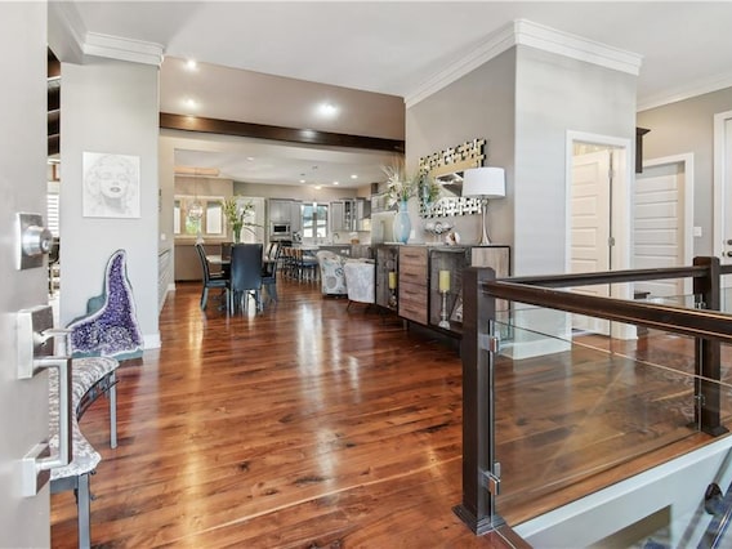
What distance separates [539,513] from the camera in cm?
184

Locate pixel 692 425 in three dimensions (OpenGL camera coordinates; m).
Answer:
(1.86, -0.86, -2.47)

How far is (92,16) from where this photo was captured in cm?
345

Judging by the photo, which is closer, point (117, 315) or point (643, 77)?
point (117, 315)

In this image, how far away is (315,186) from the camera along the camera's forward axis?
13.8m

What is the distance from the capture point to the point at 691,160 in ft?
16.9

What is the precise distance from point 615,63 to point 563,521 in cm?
422

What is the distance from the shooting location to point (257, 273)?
19.9 feet

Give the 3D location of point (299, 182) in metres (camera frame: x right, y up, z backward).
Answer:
(-2.02, 2.80, -12.98)

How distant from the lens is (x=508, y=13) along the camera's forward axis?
3486mm

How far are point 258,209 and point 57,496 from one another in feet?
38.2

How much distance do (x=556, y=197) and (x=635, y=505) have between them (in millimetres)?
2657

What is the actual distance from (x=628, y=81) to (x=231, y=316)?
5324 millimetres

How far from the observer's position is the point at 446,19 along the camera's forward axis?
357 cm

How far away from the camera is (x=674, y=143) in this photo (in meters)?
5.32

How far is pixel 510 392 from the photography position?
77.5 inches

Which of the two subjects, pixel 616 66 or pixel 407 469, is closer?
pixel 407 469

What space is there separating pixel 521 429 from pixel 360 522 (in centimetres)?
93

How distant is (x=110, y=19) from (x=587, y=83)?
4.29m

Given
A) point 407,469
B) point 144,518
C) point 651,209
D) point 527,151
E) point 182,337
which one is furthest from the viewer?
point 651,209

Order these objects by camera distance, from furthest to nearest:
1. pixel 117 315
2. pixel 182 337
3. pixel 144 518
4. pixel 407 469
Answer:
1. pixel 182 337
2. pixel 117 315
3. pixel 407 469
4. pixel 144 518

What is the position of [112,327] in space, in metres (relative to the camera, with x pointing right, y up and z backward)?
(-1.81, -0.38, -3.03)

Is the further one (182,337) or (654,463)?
(182,337)
